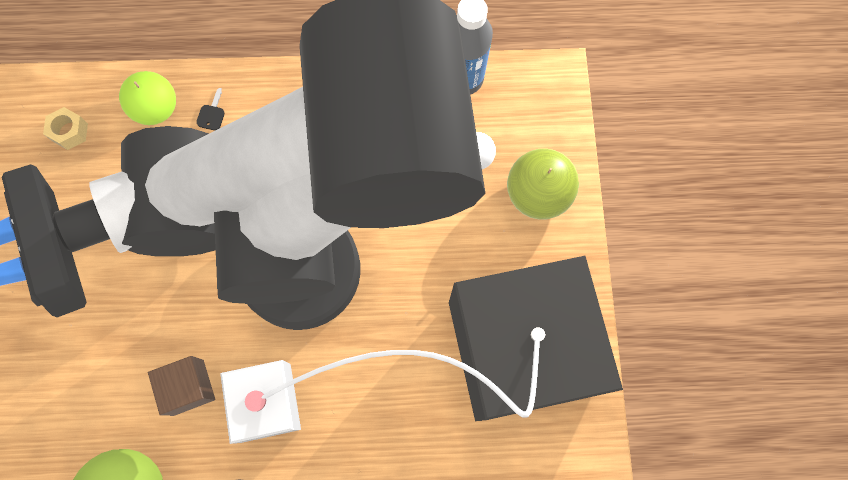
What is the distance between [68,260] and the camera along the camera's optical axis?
2.190 ft

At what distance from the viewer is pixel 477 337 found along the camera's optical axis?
62.9cm

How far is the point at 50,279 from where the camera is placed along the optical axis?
630mm

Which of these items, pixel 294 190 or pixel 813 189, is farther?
pixel 813 189

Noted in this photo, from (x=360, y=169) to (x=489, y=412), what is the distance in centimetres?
33.1

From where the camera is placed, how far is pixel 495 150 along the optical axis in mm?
771

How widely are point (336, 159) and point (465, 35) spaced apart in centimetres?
39.3

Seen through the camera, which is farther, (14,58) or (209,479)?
(14,58)

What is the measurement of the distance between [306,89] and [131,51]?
1.35 meters

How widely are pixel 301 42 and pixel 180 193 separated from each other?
24.6 cm

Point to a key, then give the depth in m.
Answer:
[211,114], 0.803 m

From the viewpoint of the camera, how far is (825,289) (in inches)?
56.64

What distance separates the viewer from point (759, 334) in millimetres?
1412

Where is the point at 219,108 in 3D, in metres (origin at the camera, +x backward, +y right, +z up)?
(-0.805, -0.239, 0.154)

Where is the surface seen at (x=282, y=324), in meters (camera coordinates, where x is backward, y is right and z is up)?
(-0.712, -0.146, -0.087)

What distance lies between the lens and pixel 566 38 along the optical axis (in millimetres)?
1585

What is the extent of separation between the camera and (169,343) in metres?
0.74

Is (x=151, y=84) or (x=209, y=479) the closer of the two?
(x=209, y=479)
